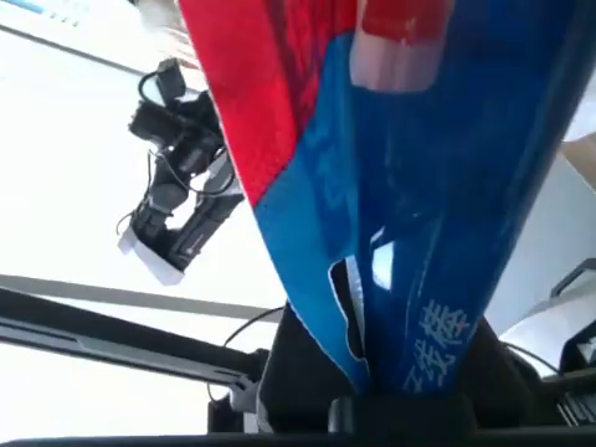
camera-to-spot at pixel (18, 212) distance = 67 inches
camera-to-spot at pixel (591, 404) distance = 32 inches
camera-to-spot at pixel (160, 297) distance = 67 inches
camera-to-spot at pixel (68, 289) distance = 64 inches
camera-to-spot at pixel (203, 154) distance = 24 inches
